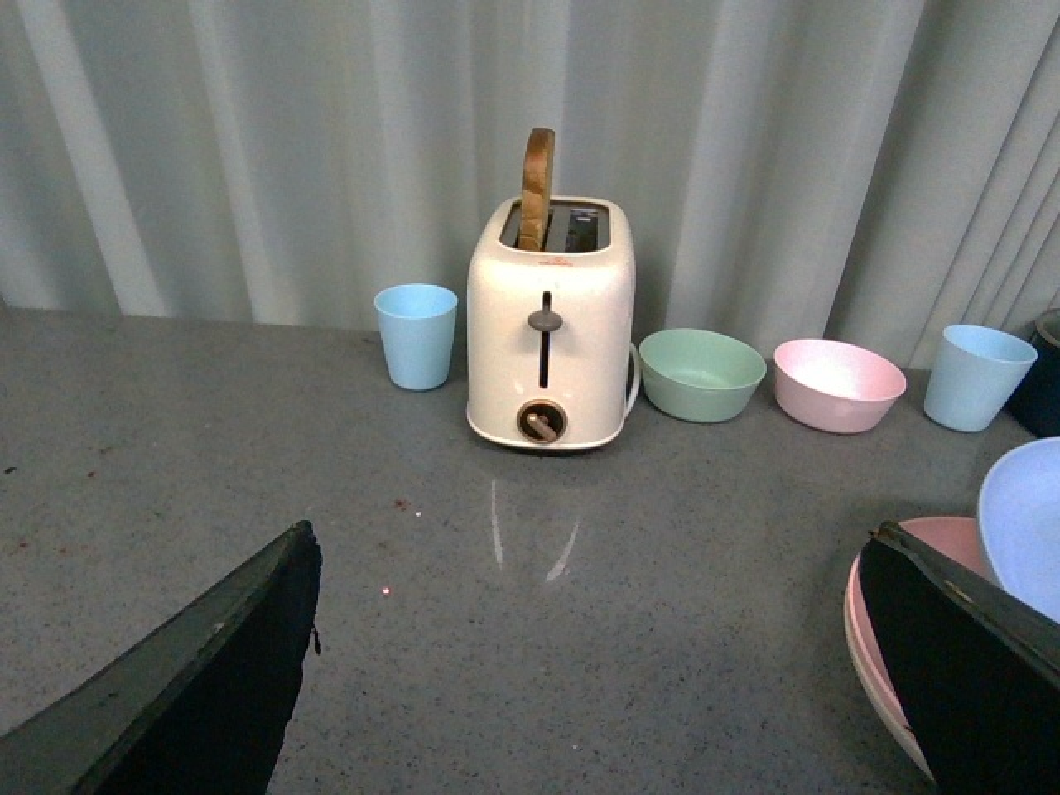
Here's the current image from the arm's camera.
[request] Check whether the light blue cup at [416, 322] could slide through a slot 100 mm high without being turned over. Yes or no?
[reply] Yes
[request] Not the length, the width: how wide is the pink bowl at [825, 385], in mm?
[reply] 116 mm
